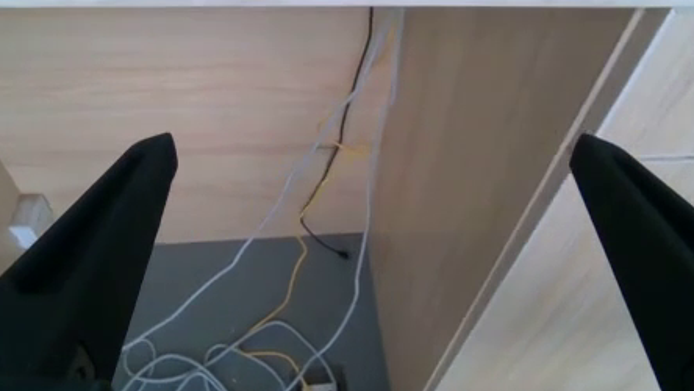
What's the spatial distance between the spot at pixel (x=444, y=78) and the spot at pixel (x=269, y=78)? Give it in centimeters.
approx. 36 centimeters
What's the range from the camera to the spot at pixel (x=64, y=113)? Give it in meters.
approx. 0.89 meters
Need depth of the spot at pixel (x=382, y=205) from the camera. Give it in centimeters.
approx. 105 centimeters
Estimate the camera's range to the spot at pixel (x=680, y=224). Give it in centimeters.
approx. 10 centimeters
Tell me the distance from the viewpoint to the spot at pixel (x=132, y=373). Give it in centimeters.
approx. 105 centimeters
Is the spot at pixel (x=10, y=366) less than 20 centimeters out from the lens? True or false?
true
